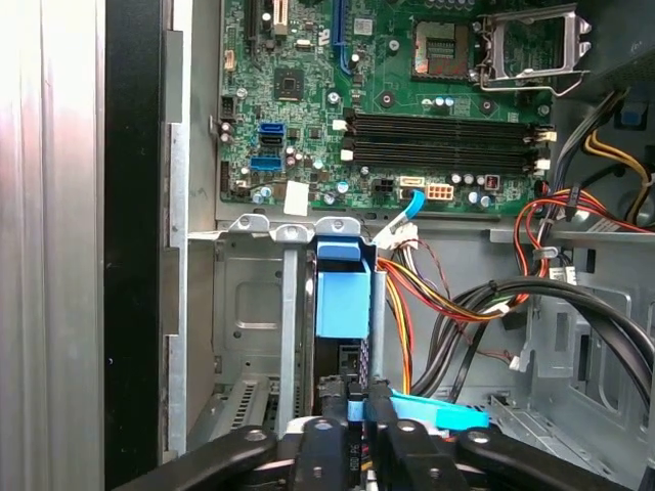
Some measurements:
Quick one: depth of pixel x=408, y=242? About 295 mm
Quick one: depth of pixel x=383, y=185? About 290 mm
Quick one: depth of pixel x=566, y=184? About 315 mm
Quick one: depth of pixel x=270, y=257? About 313 mm
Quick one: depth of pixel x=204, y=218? About 267 mm
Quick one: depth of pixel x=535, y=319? About 267 mm
